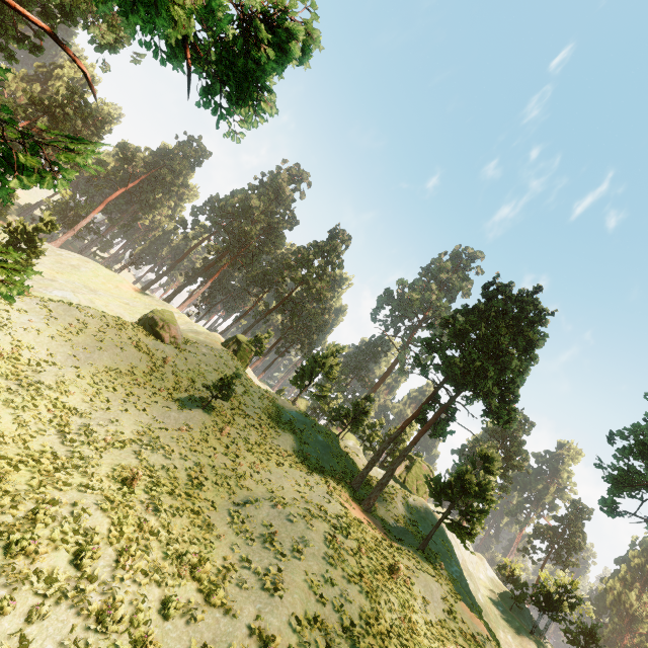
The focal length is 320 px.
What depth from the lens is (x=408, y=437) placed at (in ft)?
161

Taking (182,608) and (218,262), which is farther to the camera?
(218,262)

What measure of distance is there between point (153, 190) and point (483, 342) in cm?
6890

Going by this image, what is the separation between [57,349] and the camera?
2072cm

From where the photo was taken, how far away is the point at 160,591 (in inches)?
398

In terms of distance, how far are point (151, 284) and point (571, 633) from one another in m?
87.7

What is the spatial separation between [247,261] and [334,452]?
44.4 metres

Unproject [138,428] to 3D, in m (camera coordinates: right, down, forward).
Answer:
(-10.73, 6.05, 18.70)

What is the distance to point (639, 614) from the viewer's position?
67.1m

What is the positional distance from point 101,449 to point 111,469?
1707 mm

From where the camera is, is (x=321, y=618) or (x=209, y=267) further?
(x=209, y=267)

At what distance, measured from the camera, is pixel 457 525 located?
23.3 metres

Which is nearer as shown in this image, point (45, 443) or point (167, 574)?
point (167, 574)

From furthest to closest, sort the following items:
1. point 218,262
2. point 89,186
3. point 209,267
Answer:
point 89,186 > point 209,267 > point 218,262

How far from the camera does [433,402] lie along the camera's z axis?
31.2 metres

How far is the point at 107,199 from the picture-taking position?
62.2 metres

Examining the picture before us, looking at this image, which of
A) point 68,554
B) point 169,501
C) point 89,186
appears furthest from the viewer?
point 89,186

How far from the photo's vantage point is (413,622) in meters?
15.0

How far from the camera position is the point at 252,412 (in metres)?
28.4

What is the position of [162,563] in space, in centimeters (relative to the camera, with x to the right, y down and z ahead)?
(-542, 804, 1088)

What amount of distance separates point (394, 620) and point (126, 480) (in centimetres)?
1321

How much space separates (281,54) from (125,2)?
6.49 feet

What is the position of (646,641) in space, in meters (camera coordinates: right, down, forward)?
(67.18, 66.13, 67.50)
